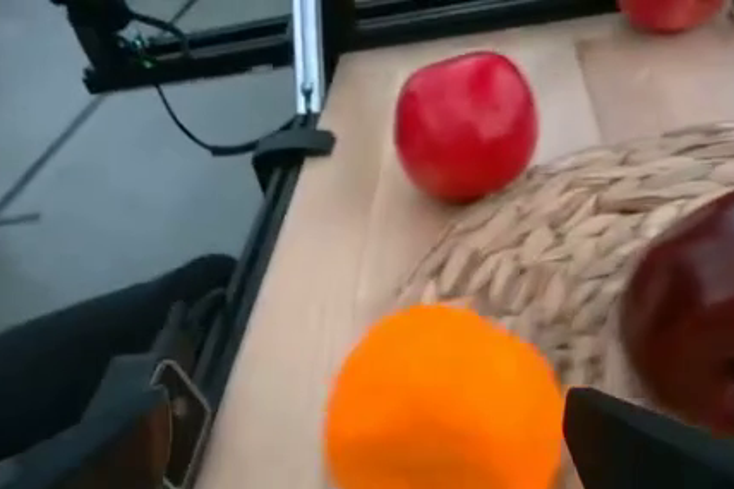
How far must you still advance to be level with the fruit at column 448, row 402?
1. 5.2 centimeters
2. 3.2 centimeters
2
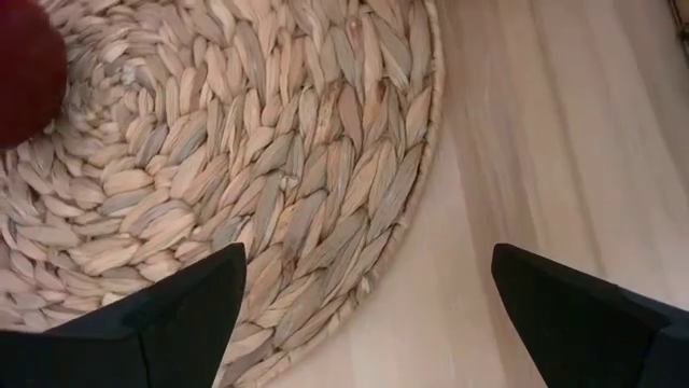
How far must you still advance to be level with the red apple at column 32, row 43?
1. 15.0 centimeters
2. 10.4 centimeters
2
